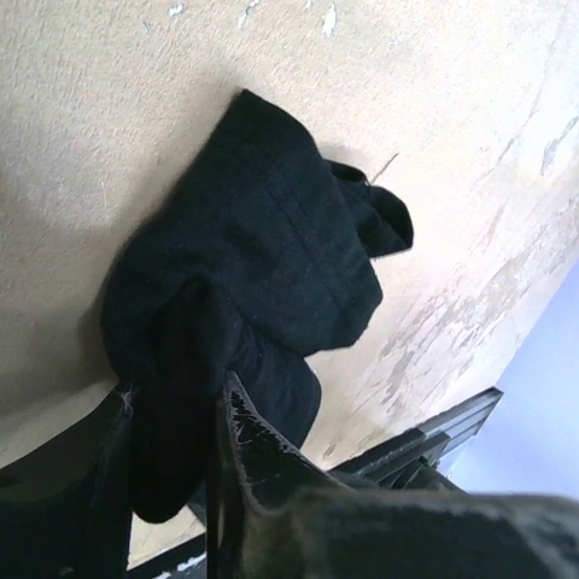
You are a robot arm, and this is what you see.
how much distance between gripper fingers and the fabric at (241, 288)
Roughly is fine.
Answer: roughly 0.03 m
